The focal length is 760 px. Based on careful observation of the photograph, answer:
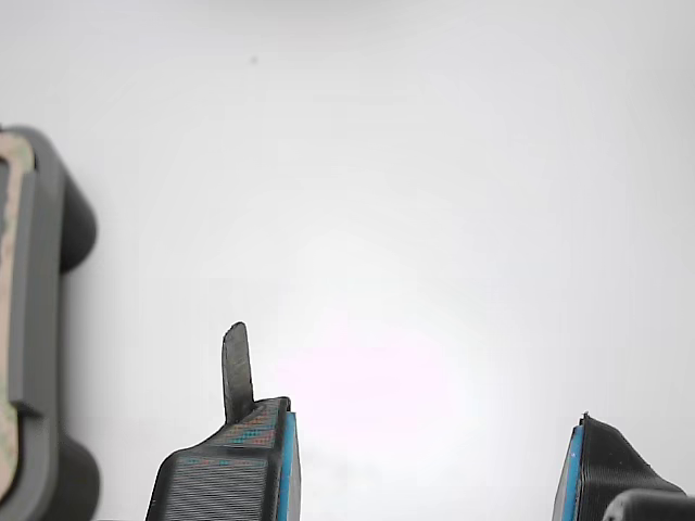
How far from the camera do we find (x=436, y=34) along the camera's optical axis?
1.178ft

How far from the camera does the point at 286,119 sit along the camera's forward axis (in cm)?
34.2

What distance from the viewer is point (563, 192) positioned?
0.32m

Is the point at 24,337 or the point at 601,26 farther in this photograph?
the point at 601,26

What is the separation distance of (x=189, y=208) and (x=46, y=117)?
0.11 metres

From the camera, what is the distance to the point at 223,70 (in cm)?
35.7

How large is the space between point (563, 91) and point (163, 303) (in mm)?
212

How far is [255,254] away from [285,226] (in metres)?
0.02

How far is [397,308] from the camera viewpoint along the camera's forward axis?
30.2 centimetres

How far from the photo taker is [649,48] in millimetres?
355

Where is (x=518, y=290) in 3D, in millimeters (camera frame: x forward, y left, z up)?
(303, -65, -5)

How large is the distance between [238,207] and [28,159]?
9.8 centimetres

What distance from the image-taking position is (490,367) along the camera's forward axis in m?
0.29

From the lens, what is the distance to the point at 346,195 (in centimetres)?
32.4

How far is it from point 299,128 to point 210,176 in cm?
4.6

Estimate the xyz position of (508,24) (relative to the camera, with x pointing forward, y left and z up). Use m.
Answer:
(0.362, -0.077, 0.132)

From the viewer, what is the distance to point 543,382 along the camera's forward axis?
0.940 feet

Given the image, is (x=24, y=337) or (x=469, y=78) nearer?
(x=24, y=337)

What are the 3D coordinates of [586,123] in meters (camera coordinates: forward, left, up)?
(0.335, -0.108, 0.074)

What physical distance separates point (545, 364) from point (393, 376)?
2.40 inches
